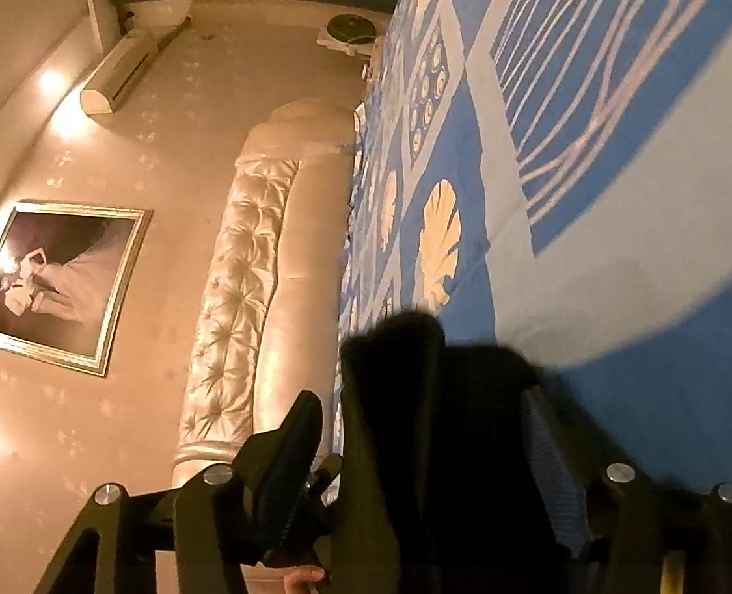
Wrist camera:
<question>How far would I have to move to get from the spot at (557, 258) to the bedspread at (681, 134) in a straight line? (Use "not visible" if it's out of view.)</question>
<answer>7 cm.</answer>
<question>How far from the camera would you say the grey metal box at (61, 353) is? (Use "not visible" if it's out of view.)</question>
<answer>not visible</answer>
